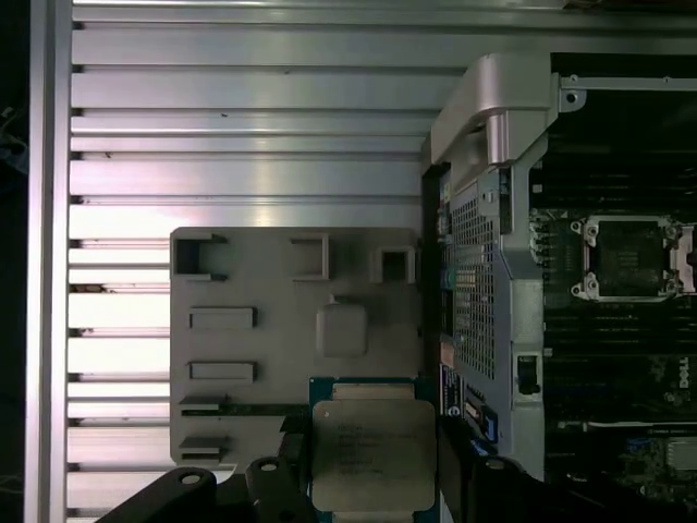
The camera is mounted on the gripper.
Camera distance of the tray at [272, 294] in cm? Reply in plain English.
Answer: 37.9cm.
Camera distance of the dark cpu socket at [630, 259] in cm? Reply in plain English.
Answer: 37.2cm.
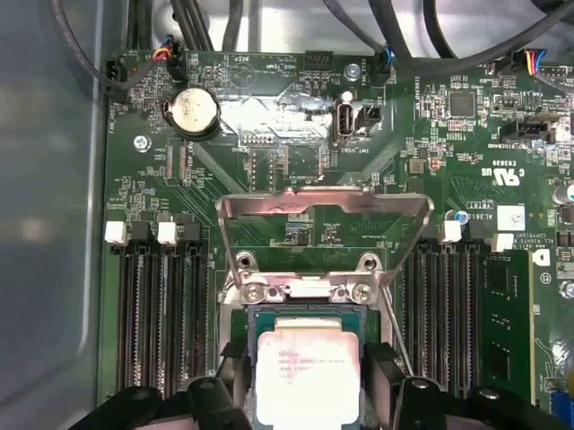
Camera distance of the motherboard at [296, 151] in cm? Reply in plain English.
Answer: 16.2cm.
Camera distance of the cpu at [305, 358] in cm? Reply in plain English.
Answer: 14.7cm.
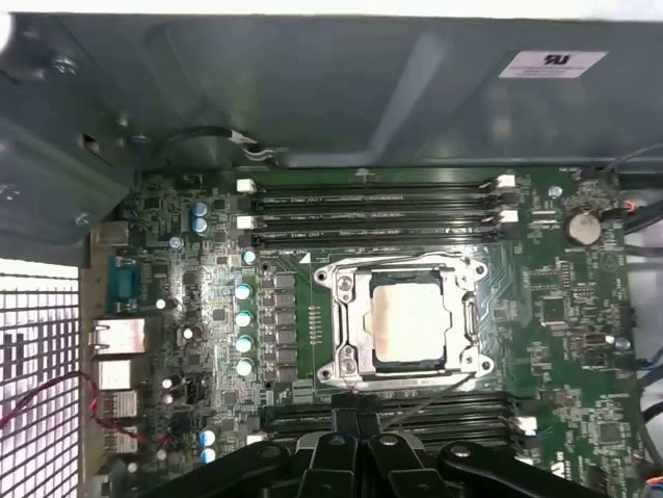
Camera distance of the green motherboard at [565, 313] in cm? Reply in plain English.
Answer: 25.0cm.
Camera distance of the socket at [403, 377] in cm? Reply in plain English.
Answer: 23.5cm.
